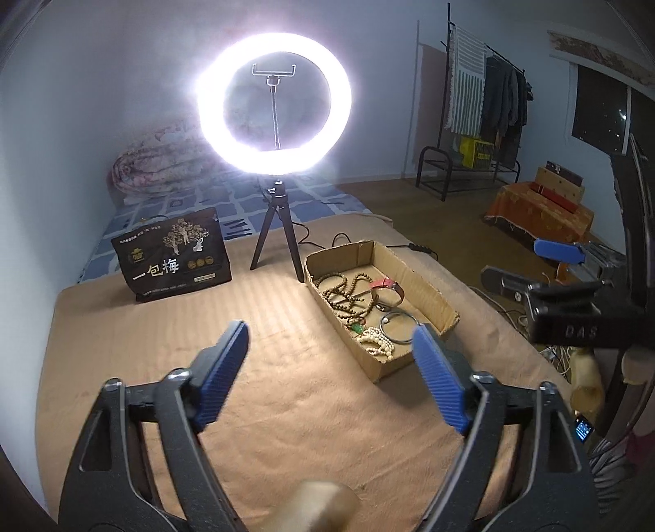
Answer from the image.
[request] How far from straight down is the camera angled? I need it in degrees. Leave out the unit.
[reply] 53
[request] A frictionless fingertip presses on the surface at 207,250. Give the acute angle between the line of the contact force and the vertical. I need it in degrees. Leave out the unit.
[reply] 72
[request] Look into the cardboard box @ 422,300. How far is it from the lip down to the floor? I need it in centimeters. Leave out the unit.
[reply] 5.8
